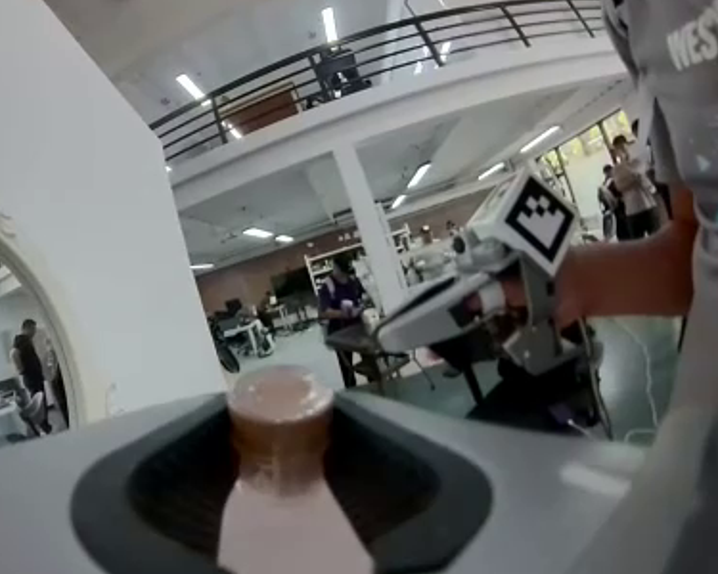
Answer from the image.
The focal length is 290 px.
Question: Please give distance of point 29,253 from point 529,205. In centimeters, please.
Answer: 79.7 centimeters.

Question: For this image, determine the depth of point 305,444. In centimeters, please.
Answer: 9.8 centimeters.

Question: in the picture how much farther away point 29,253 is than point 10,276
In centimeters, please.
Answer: 5.0 centimeters.

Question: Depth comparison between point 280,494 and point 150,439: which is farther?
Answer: Point 280,494.

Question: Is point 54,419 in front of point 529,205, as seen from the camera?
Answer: Nope.

